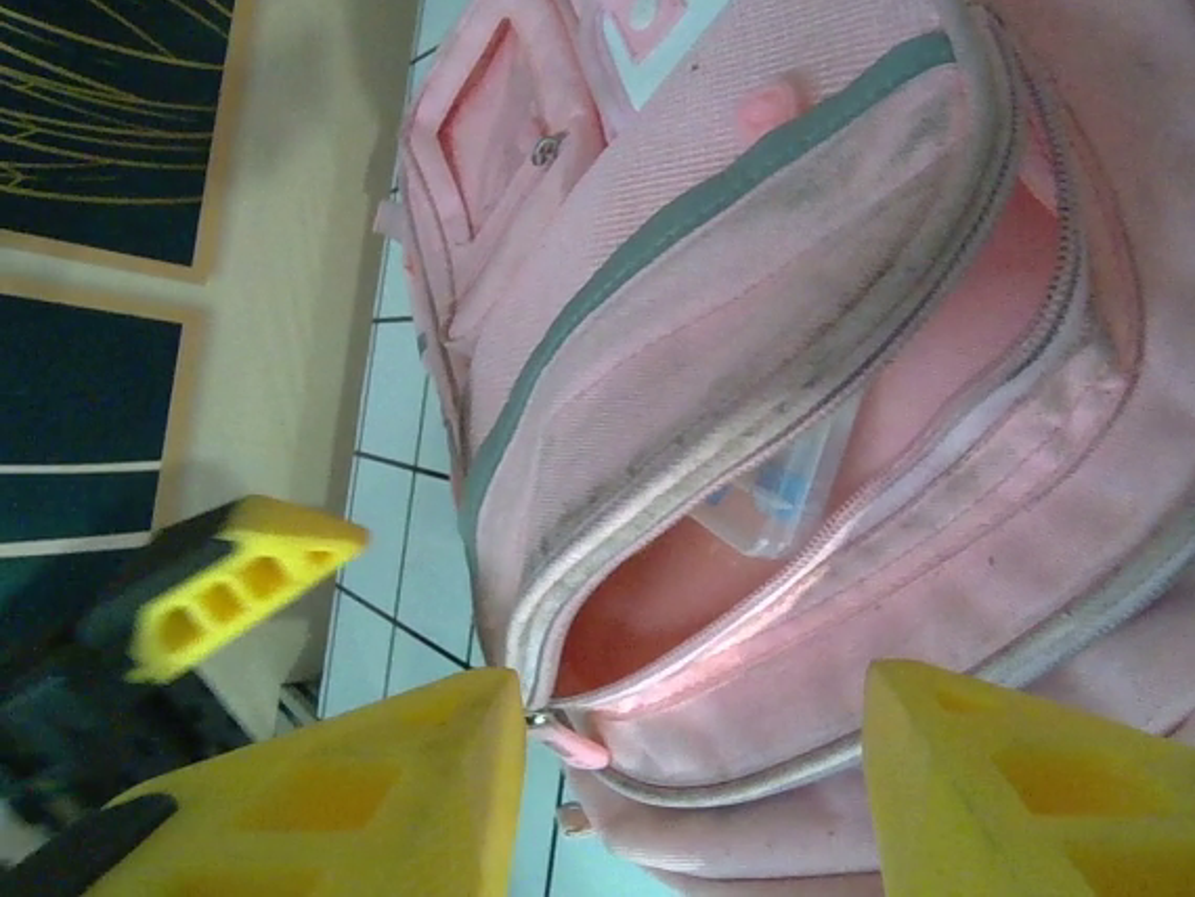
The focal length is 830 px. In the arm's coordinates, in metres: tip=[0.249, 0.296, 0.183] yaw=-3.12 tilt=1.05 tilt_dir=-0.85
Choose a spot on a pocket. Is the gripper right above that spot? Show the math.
Pocket: pixel (881, 499)
Where the gripper would land: (1094, 666)
Offset right in the image ≈ -0.031 m
Offset up in the image ≈ 0.035 m
Image right, in the arm's axes = (cos(yaw), sin(yaw)) = (cos(-3.12), sin(-3.12)) = (-1.000, -0.022)
Image up, in the arm's axes = (-sin(yaw), cos(yaw)) = (0.022, -1.000)
Move = offset right × image right + offset up × image up = -0.031 × (-1.000, -0.022) + 0.035 × (0.022, -1.000) = (0.032, -0.034) m
Target = tip + move = (0.249, 0.296) + (0.032, -0.034) = (0.281, 0.262) m
Distance to move = √(0.032² + (-0.034)²) = 0.047 m
Lined up (within 0.02 m)? 0.047 ≥ 0.02, so no
